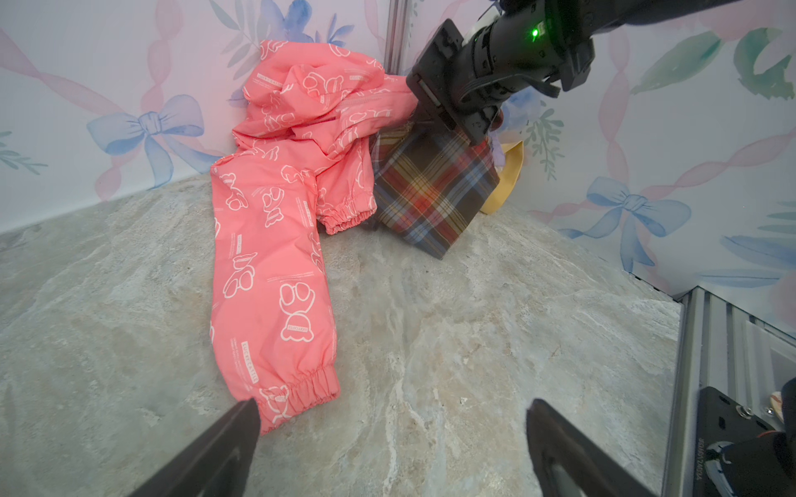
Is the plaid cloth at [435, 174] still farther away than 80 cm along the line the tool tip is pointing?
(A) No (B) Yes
(A) No
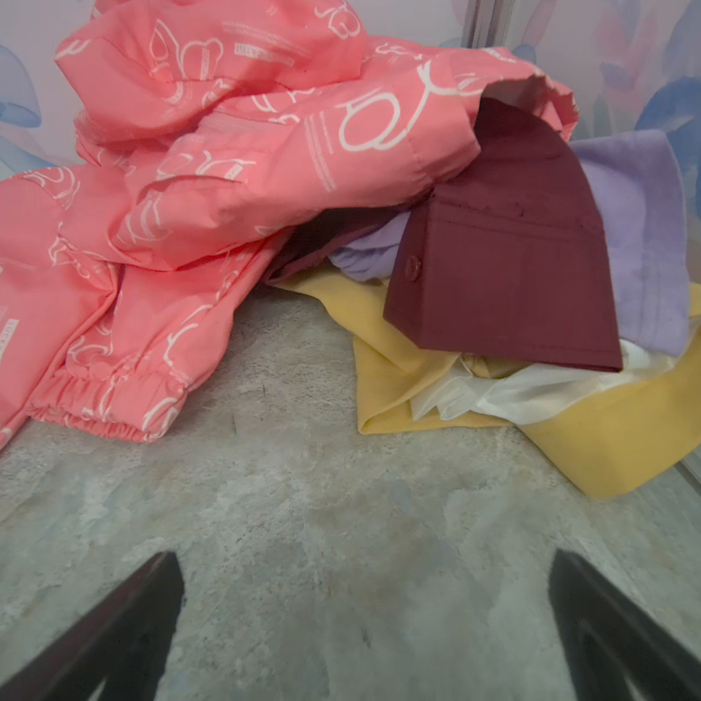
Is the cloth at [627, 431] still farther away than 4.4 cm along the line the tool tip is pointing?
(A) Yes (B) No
(A) Yes
